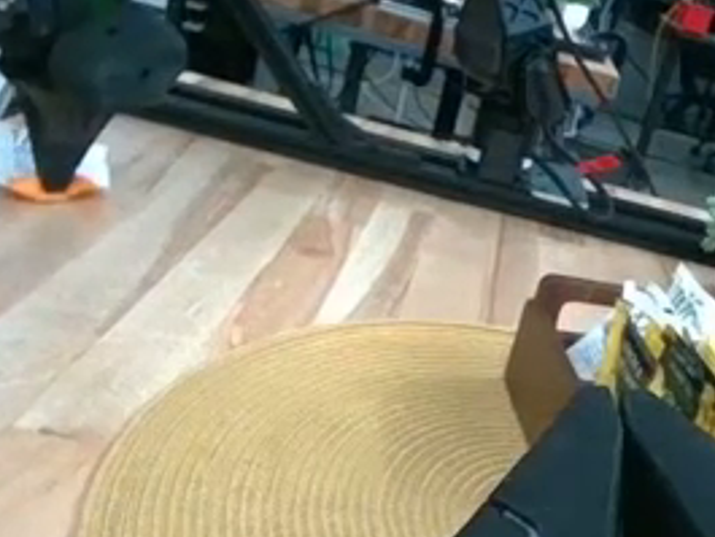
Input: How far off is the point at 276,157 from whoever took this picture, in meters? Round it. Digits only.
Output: 0.75
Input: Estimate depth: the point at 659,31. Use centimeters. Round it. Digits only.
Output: 358
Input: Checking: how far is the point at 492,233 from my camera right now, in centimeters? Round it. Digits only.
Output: 69
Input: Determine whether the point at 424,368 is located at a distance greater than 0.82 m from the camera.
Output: No.
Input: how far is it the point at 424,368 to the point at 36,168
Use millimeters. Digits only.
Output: 268
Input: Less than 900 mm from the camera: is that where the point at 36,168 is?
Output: Yes.
